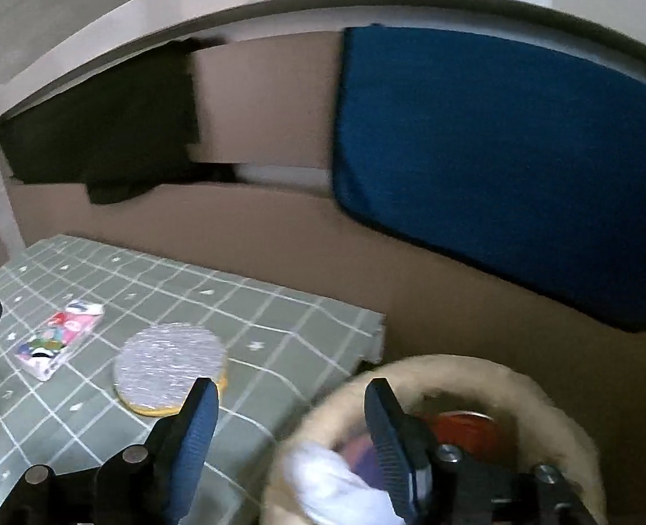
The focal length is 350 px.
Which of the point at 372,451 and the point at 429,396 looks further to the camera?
the point at 429,396

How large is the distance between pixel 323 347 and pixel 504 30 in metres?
0.317

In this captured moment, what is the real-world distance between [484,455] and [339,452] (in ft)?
0.335

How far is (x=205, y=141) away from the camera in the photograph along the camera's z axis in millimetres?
347

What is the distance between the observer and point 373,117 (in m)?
0.262

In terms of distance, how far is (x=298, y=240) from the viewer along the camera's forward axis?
363 mm

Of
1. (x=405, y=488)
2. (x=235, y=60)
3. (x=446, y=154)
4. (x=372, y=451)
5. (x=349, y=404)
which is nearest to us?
(x=405, y=488)

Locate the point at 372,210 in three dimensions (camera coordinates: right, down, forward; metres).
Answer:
(0.043, -0.046, 0.302)

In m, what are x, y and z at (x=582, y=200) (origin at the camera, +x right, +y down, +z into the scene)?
(0.207, -0.054, 0.220)

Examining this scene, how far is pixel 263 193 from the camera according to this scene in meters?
0.352

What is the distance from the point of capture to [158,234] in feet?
1.475

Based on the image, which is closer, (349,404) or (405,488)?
(405,488)

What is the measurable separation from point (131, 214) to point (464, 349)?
0.473m

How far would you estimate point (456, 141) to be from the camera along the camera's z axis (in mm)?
247

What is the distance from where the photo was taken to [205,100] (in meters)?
0.322

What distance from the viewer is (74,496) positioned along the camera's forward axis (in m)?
0.052

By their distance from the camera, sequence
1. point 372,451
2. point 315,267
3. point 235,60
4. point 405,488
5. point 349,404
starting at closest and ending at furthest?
point 405,488
point 372,451
point 349,404
point 235,60
point 315,267

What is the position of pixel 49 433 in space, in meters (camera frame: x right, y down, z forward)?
(-0.230, 0.141, 0.202)

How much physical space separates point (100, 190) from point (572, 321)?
62.8 centimetres

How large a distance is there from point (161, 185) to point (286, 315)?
23.4 cm

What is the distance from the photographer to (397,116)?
25.6cm

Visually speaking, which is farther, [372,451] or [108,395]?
[108,395]

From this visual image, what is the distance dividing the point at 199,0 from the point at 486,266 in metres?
0.352
